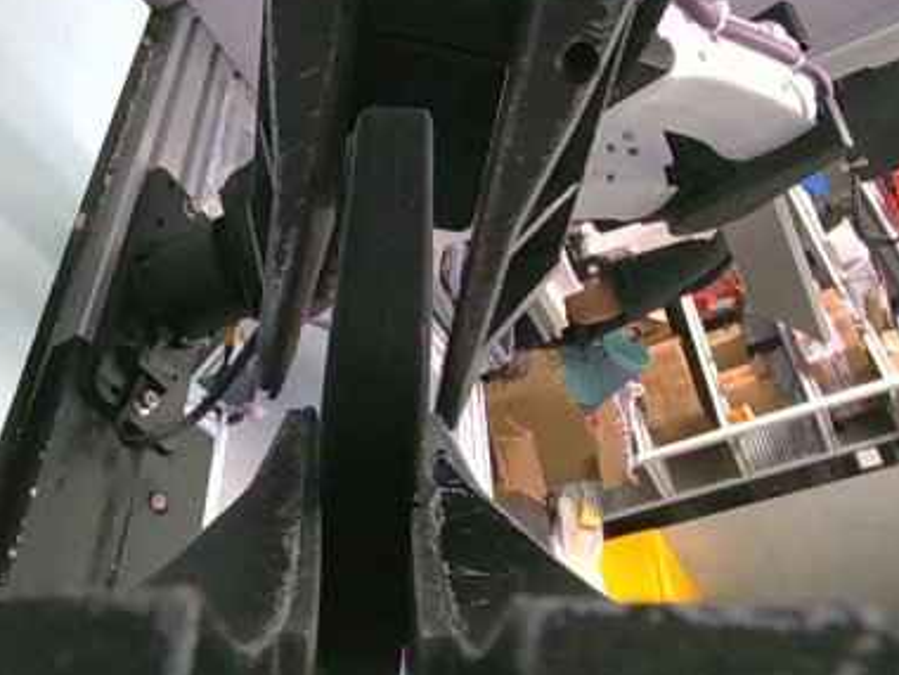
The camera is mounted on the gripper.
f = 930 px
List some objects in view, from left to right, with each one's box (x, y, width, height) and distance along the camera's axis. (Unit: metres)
- cardboard box: [487, 351, 140, 144]; 3.718 m
- teal bucket: [558, 332, 93, 80]; 3.524 m
- cardboard box: [639, 339, 75, 106]; 4.299 m
- cardboard box: [707, 324, 43, 48]; 4.257 m
- cardboard box: [719, 358, 66, 59]; 4.217 m

